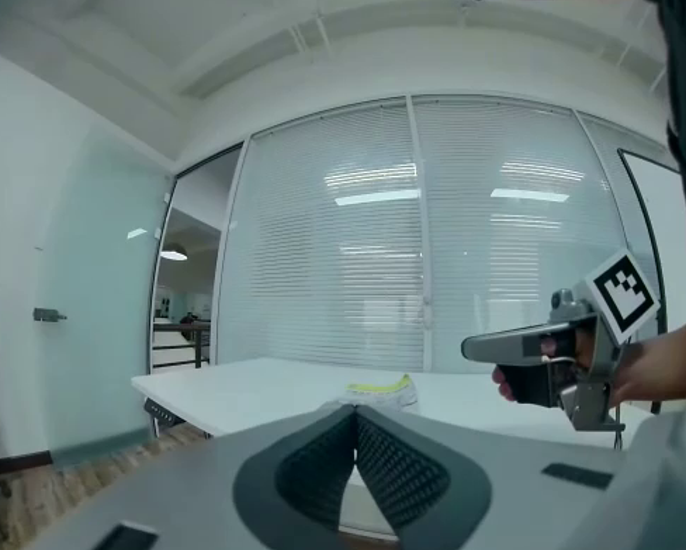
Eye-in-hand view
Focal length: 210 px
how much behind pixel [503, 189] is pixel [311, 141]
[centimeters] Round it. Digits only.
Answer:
37
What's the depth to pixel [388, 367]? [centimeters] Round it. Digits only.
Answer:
75
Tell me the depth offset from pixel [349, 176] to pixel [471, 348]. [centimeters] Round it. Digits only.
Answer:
-82
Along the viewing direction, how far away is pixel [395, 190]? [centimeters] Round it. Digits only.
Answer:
91
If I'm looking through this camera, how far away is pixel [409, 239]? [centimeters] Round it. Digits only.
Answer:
84
